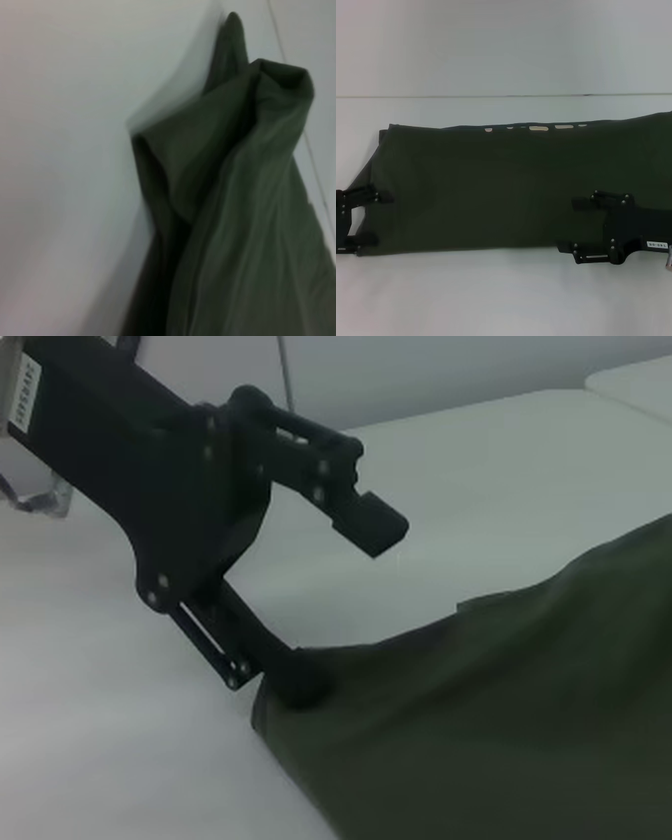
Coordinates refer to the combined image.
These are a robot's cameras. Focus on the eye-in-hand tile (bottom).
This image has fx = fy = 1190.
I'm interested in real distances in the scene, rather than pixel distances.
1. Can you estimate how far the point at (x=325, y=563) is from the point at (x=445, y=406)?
Roughly 10.7 in in a straight line.
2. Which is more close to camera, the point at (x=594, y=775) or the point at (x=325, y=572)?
Pretty sure it's the point at (x=594, y=775).
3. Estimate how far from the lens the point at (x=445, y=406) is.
Depth: 32.1 in.
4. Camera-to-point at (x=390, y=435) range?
I'd estimate 29.9 in.
